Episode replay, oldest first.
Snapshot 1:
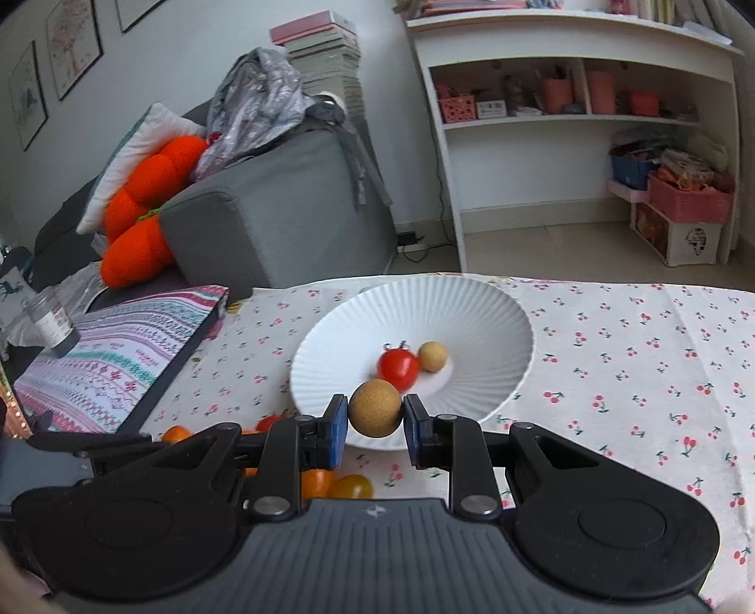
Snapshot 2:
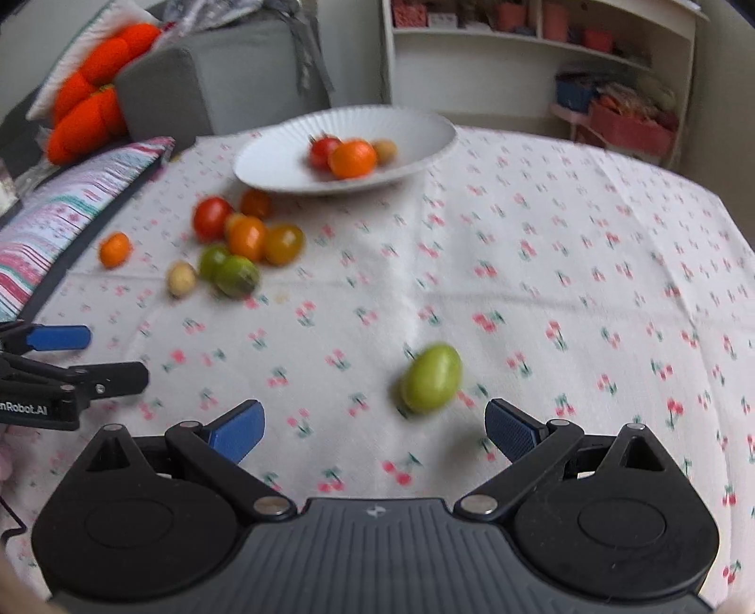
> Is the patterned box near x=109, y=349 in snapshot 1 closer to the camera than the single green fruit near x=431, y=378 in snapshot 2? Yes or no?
No.
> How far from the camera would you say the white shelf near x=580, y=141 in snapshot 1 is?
39.7 inches.
